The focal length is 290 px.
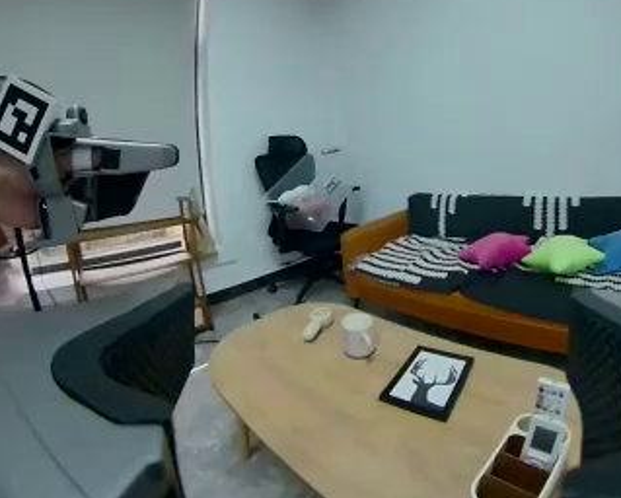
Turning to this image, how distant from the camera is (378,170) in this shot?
210.6 centimetres

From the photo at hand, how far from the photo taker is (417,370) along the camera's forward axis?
0.69m

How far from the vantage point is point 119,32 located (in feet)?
4.89

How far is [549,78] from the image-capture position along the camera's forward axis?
101.0 centimetres

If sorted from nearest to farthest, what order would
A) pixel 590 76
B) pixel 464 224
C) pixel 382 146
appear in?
pixel 590 76
pixel 464 224
pixel 382 146

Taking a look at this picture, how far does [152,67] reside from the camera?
1.69m

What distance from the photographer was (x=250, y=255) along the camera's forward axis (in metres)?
2.23

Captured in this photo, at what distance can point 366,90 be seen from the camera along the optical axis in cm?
196.5

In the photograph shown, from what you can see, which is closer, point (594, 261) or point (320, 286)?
point (594, 261)

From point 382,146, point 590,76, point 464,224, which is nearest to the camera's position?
point 590,76

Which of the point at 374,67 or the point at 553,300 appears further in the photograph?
the point at 374,67

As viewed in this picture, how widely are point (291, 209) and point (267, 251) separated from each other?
0.62 meters

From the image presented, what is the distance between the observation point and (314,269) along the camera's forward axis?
7.150 ft

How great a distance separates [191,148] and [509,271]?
6.839ft

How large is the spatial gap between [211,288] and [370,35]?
2178 mm

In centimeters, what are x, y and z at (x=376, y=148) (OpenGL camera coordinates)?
(48.2, 73.2, -206.2)

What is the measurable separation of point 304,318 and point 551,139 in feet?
4.77

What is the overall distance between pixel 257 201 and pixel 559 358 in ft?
6.58

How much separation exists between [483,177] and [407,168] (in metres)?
0.55

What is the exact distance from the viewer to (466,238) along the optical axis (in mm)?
1594

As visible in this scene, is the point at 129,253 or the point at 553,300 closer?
the point at 553,300

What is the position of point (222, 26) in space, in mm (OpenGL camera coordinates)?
(-694, 1482, -1677)

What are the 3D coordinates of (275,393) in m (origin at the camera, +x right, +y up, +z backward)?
(-0.088, -0.344, -0.724)
